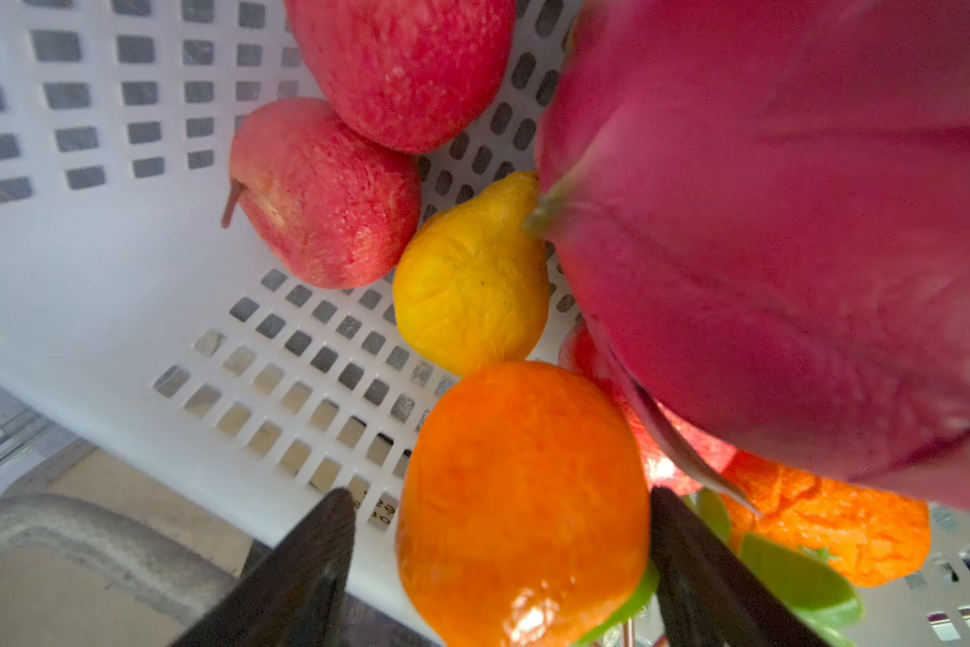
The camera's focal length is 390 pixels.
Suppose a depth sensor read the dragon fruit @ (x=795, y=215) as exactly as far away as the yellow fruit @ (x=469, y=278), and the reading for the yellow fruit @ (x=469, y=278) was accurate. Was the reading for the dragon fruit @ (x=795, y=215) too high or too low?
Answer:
Too high.
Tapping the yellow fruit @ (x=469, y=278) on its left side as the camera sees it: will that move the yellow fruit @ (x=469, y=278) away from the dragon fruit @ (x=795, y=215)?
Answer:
No.
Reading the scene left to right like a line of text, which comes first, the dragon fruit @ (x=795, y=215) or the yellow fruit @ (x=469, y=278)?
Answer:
The yellow fruit.
